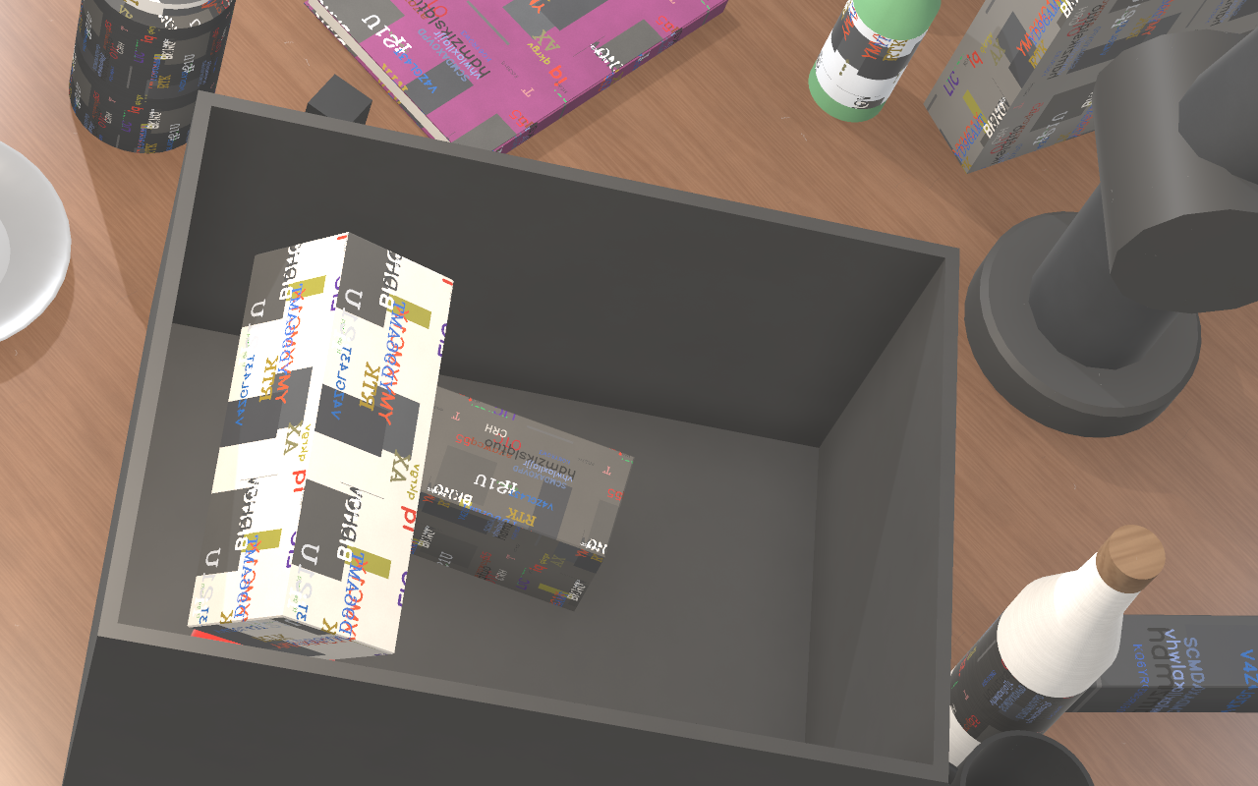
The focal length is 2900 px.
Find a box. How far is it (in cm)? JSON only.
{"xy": [322, 451], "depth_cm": 139.5}
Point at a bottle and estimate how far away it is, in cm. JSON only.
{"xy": [1050, 644], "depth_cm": 148.8}
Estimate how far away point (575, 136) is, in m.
1.755
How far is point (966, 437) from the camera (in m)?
1.721
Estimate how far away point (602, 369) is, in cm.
163.0
